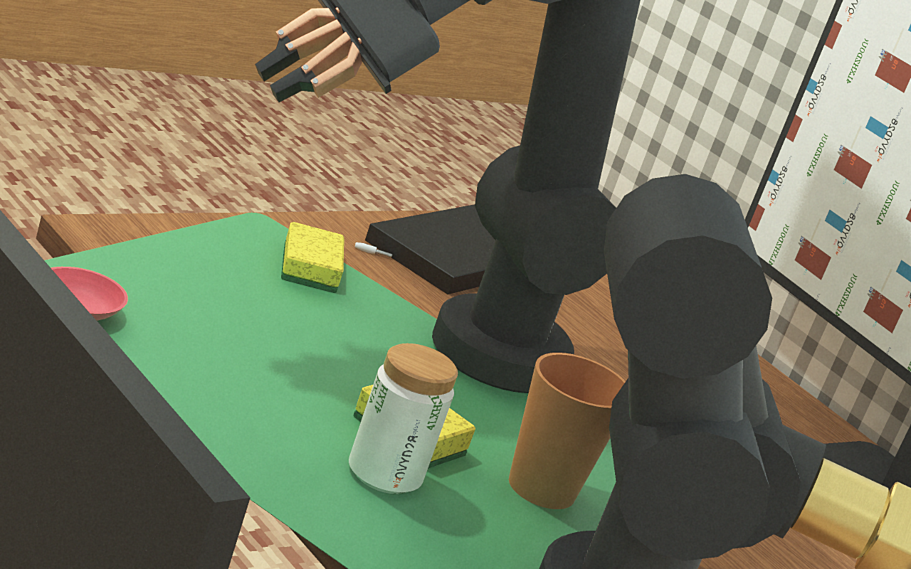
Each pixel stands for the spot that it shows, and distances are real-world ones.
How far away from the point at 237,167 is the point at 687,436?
3.048m

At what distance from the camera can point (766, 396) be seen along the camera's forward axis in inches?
53.67

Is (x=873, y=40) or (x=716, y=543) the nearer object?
(x=716, y=543)

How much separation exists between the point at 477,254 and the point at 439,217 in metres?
0.081

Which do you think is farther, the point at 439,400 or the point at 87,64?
the point at 87,64

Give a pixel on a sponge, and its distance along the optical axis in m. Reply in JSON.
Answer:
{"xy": [313, 257], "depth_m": 1.687}

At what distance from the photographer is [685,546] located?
1239 millimetres

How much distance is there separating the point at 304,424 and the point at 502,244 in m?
0.279

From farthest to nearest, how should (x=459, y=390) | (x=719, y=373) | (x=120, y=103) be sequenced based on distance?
(x=120, y=103), (x=459, y=390), (x=719, y=373)

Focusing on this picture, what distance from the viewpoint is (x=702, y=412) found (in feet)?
3.986

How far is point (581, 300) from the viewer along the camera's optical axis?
6.123 feet

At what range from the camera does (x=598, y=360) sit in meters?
1.745

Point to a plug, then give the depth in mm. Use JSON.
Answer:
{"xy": [371, 250], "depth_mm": 1801}

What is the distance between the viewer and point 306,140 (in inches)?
175.09

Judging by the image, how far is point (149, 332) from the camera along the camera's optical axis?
150.9 cm

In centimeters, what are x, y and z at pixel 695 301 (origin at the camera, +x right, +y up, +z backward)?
(16.1, -1.2, -116.0)

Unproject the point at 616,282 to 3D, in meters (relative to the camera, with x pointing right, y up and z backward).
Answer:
(0.108, 0.001, -1.165)

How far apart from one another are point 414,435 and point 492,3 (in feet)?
12.376

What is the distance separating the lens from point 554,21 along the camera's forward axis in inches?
59.24
